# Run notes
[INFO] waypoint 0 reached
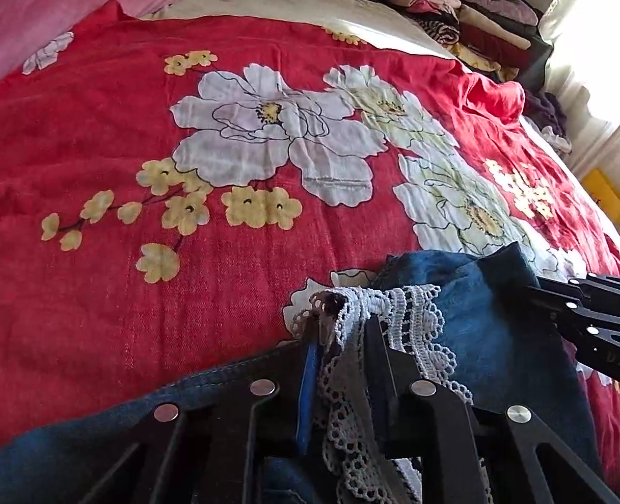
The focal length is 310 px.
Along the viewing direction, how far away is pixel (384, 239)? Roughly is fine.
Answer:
18 cm
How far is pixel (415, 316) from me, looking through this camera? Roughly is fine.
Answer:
12 cm
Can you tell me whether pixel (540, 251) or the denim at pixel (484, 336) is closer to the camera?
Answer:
the denim at pixel (484, 336)
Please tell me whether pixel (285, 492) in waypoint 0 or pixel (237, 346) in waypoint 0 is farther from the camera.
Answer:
pixel (237, 346) in waypoint 0
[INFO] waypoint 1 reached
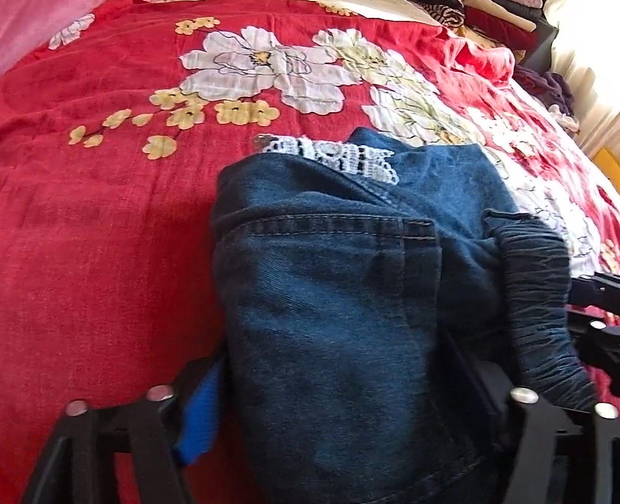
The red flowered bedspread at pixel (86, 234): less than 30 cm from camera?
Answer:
yep
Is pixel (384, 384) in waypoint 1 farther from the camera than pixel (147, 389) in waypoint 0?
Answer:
nope
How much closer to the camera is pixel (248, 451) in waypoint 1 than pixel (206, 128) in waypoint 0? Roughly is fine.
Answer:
12 cm
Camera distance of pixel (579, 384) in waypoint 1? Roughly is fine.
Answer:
7 cm
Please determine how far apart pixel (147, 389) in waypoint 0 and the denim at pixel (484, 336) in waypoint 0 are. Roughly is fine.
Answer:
16 cm
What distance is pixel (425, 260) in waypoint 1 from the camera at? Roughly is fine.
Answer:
10 cm
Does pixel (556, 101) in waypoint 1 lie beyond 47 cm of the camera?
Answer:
yep
